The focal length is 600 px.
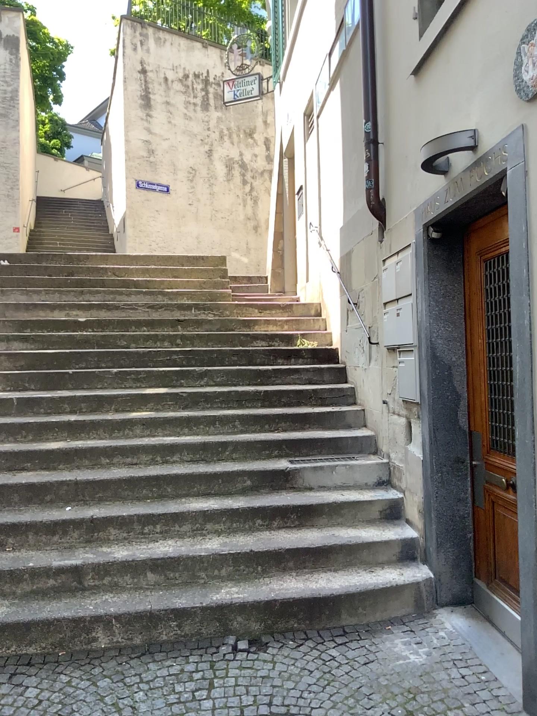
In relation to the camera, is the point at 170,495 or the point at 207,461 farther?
the point at 207,461

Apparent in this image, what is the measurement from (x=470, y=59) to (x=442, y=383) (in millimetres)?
1655

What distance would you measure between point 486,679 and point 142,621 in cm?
165

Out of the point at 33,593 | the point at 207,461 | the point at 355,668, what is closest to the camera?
the point at 355,668

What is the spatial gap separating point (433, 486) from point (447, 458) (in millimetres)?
187

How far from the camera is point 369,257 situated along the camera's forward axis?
453 cm

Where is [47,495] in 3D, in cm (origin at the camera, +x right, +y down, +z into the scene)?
(-140, 88, 376)

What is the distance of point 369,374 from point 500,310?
5.95 ft

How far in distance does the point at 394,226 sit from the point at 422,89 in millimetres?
853

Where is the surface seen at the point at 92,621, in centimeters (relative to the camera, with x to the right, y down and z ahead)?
(-89, 134, 301)

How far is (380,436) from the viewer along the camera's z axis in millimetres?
4336

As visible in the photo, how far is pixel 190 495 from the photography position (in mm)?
3867

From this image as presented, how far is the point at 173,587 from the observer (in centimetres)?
319

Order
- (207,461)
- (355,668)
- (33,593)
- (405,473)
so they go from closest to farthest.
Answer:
(355,668) < (33,593) < (405,473) < (207,461)

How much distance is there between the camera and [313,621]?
10.3 feet

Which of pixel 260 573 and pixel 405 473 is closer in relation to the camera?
pixel 260 573

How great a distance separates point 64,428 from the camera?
437cm

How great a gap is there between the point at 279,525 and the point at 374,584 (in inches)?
27.4

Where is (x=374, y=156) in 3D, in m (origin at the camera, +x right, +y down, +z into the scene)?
(0.74, -1.40, 4.19)

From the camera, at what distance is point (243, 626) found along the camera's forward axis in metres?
3.06

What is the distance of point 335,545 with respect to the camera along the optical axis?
139 inches

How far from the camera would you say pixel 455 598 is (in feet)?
11.2

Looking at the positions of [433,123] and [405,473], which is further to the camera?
[405,473]
